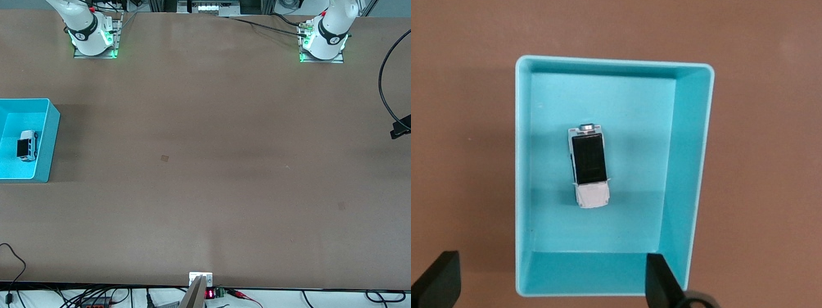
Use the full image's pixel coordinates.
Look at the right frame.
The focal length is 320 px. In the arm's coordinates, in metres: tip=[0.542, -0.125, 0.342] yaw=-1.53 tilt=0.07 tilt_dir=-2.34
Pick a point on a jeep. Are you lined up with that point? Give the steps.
Jeep: pixel (590, 166)
Going straight down, the gripper lands at: (556, 148)
Error right in the image ≈ 0.047 m
Error up in the image ≈ -0.019 m
Image right, in the arm's axes = (cos(yaw), sin(yaw)) = (cos(-1.53), sin(-1.53)) = (0.041, -0.999)
Image up, in the arm's axes = (-sin(yaw), cos(yaw)) = (0.999, 0.041)
Move = error right × image right + error up × image up = 0.047 × (0.041, -0.999) + (-0.019) × (0.999, 0.041) = (-0.017, -0.048) m
New position = tip + move = (0.542, -0.125) + (-0.017, -0.048) = (0.525, -0.173) m
Length of the move = √((-0.017)² + (-0.048)²) = 0.051 m
Lined up (within 0.02 m)? 0.051 ≥ 0.02, so no
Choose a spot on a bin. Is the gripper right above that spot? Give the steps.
Bin: pixel (689, 185)
Going straight down, the gripper lands at: (556, 148)
Error right in the image ≈ 0.180 m
Error up in the image ≈ -0.041 m
Image right, in the arm's axes = (cos(yaw), sin(yaw)) = (cos(-1.53), sin(-1.53)) = (0.041, -0.999)
Image up, in the arm's axes = (-sin(yaw), cos(yaw)) = (0.999, 0.041)
Move = error right × image right + error up × image up = 0.180 × (0.041, -0.999) + (-0.041) × (0.999, 0.041) = (-0.034, -0.182) m
New position = tip + move = (0.542, -0.125) + (-0.034, -0.182) = (0.508, -0.307) m
Length of the move = √((-0.034)² + (-0.182)²) = 0.185 m
Lined up (within 0.02 m)? 0.185 ≥ 0.02, so no
